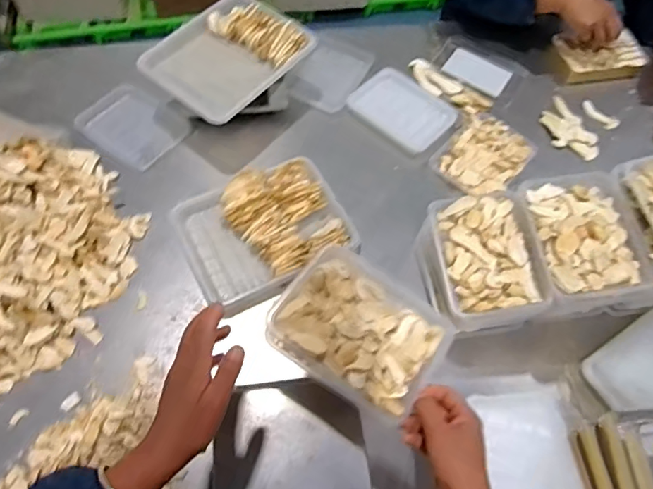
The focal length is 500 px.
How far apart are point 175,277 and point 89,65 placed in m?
0.482

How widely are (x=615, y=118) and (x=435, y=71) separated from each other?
0.380 meters

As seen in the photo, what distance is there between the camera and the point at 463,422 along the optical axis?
509mm

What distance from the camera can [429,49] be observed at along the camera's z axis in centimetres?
106.3

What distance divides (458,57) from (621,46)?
362mm

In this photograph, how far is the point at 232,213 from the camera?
32.48 inches

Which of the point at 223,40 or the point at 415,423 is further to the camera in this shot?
the point at 223,40

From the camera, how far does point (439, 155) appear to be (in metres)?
0.927

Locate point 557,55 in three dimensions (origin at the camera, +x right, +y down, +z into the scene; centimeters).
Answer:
(49.6, -40.7, 106.7)

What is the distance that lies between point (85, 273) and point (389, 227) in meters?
0.506

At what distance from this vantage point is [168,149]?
3.017 ft

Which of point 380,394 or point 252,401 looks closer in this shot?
point 380,394

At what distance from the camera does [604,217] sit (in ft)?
2.267

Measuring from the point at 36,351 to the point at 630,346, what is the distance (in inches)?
34.51

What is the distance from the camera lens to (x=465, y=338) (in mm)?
790

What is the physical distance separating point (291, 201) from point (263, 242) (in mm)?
92

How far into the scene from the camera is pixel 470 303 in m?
0.671

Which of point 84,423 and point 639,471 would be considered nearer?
point 639,471

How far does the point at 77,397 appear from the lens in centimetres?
70.0

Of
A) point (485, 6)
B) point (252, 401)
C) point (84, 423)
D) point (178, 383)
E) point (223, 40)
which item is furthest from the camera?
point (485, 6)

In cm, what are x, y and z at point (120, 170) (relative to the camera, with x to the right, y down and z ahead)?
(-36.9, -13.3, 88.7)

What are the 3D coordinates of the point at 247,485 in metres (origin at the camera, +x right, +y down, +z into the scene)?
(-0.092, 0.281, 0.579)

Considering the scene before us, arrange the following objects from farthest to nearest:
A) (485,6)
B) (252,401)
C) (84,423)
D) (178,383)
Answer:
(485,6), (84,423), (252,401), (178,383)
